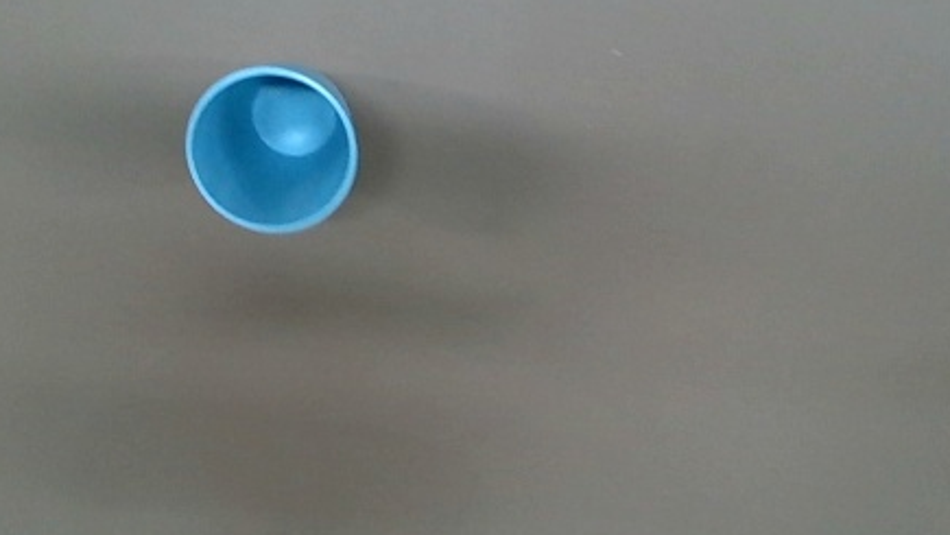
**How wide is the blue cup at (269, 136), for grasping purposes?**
About 0.091 m.

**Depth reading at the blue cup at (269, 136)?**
About 0.498 m.

